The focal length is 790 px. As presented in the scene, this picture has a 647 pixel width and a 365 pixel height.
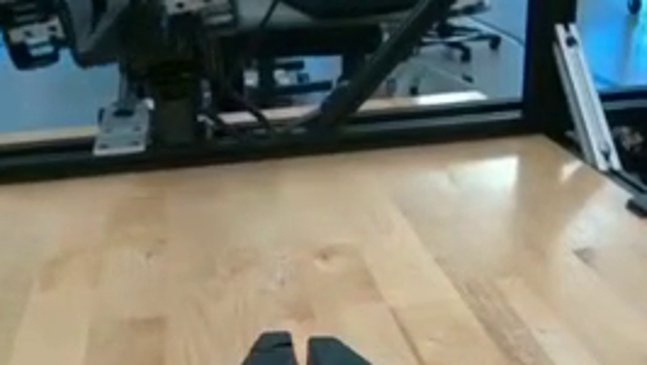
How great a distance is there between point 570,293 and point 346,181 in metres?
0.251

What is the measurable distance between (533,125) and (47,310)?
52.1cm

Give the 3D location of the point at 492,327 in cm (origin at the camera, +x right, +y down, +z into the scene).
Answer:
(9.7, 8.6, 47.7)

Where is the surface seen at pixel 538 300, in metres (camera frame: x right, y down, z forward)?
(0.131, 0.074, 0.508)

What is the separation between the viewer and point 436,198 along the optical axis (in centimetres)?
67.0

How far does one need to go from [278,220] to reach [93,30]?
0.676ft

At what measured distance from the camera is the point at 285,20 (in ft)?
3.735

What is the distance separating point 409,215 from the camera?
0.638 metres

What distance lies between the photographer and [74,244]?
1.960ft

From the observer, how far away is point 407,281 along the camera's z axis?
531 mm

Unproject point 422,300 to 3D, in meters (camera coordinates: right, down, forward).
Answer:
(0.060, 0.076, 0.510)

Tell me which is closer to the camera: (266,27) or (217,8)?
(217,8)

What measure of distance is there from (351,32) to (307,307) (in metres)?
0.712

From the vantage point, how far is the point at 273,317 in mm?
492

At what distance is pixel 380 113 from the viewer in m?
0.841

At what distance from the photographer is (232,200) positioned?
0.677 meters

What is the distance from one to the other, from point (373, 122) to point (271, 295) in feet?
1.080

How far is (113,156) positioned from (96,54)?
222 millimetres

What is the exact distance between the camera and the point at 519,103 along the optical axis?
2.768ft
